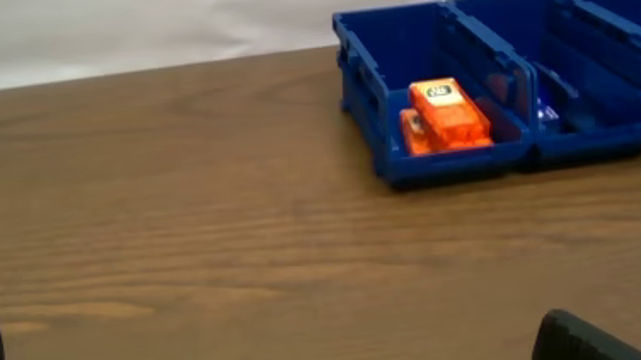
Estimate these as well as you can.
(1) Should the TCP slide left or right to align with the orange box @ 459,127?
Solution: right
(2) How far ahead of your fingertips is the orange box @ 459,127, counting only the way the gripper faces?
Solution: 28.2 cm
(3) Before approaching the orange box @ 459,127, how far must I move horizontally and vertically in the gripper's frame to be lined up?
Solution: right 12.2 cm; down 8.9 cm
